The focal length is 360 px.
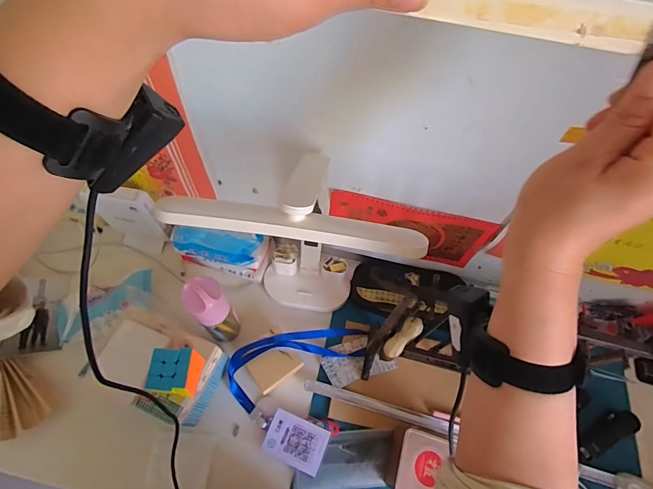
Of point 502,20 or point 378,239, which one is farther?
point 378,239

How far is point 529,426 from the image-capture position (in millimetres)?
252

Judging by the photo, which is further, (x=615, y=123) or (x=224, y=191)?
(x=224, y=191)

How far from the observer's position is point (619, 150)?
0.644 feet

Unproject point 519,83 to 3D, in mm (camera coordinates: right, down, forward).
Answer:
(208, -173, 383)

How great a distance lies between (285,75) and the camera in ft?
1.370

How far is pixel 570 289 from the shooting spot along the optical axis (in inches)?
9.52

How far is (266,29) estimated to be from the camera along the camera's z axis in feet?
0.507

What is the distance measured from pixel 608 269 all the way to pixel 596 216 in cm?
49.1

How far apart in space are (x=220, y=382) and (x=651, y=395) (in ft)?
2.531

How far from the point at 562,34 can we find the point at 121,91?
221mm

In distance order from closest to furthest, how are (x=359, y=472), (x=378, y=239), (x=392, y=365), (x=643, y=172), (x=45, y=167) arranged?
(x=45, y=167) → (x=643, y=172) → (x=378, y=239) → (x=359, y=472) → (x=392, y=365)

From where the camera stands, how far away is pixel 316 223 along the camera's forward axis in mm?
360

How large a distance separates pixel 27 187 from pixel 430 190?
477 mm

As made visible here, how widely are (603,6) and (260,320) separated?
2.087 ft

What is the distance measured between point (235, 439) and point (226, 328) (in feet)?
0.596

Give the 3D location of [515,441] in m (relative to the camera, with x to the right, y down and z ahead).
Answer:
(0.134, 0.140, 0.253)

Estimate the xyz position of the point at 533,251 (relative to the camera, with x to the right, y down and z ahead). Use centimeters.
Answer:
(13.3, 0.4, 22.9)

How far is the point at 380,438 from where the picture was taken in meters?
0.592

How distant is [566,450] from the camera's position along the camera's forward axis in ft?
0.841

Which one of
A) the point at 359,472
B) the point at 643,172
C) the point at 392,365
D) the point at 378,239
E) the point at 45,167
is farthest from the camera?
the point at 392,365

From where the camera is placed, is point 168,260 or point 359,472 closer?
point 359,472

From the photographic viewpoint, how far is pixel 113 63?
15.3cm
